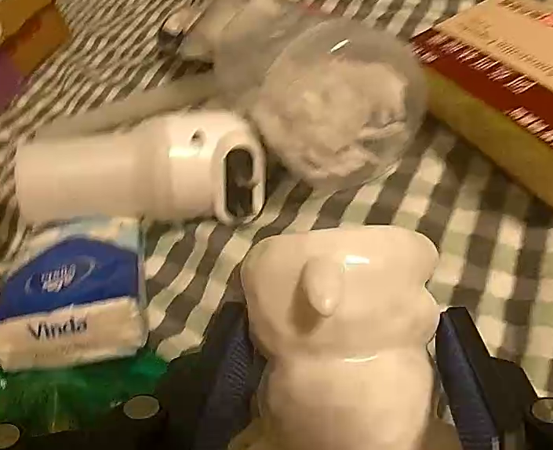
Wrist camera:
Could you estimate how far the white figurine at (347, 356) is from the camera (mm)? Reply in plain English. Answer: Looking through the camera, the white figurine at (347, 356) is about 92 millimeters away.
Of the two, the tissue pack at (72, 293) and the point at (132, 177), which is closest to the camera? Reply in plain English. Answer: For the tissue pack at (72, 293) versus the point at (132, 177), closer to the camera is the tissue pack at (72, 293).
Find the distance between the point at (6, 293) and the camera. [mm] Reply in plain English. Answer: The point at (6, 293) has a depth from the camera of 134 millimeters.
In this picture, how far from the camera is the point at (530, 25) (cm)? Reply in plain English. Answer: The distance between the lens and the point at (530, 25) is 16.5 centimeters.
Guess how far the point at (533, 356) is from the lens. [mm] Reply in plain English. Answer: Measured from the camera, the point at (533, 356) is 121 millimeters away.
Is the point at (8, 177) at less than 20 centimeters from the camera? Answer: No
